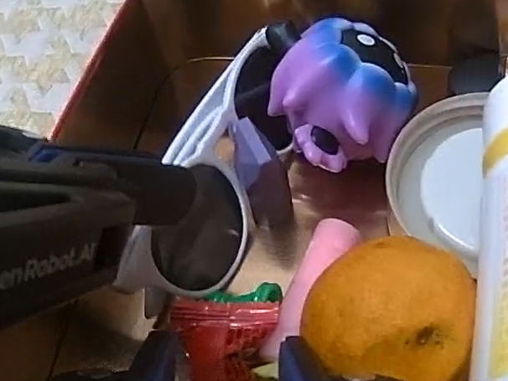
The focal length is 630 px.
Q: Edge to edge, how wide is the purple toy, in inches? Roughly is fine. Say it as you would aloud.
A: Two inches.
